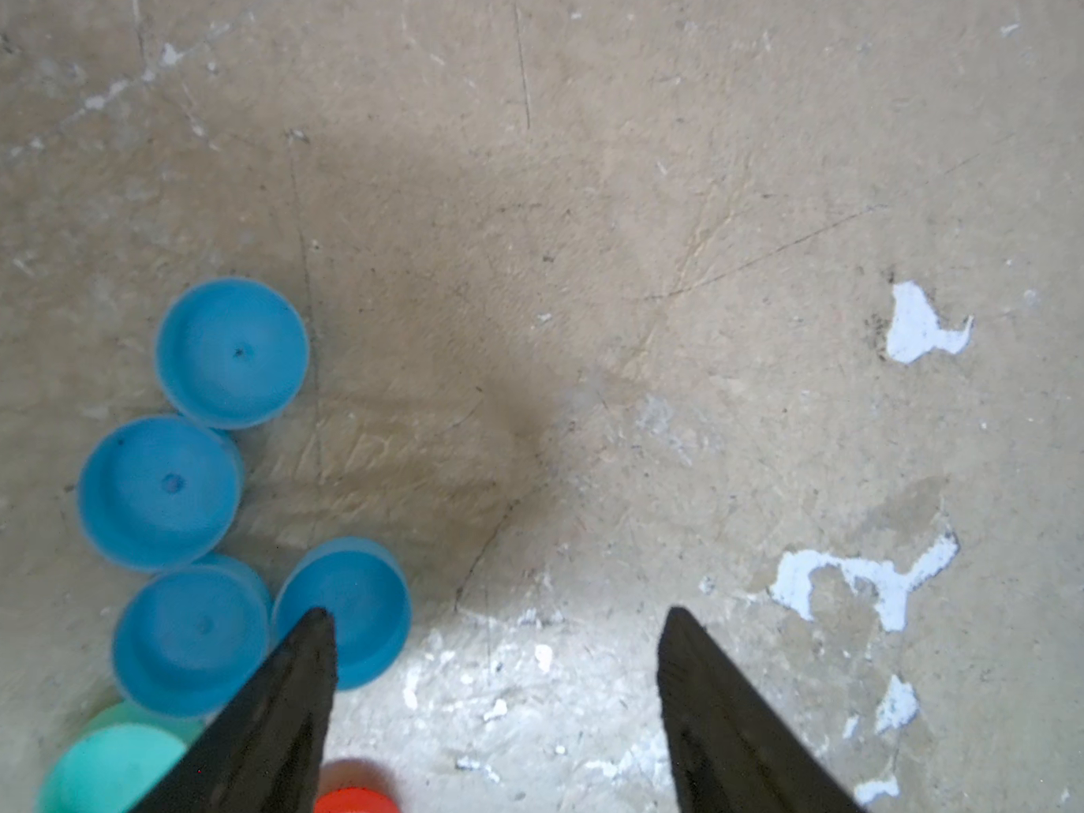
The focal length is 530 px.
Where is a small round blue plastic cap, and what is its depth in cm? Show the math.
Location: (233, 342)
Endpoints: (232, 278), (232, 429)
Span in the image = 429 - 278 = 151 px
Physical span ≈ 2.7 cm
Depth = focal length · physical span / span in the image = 530 · 2.7 / 151 = 9.5 cm
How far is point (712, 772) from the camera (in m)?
0.078
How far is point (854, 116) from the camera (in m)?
0.142
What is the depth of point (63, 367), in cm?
9.9
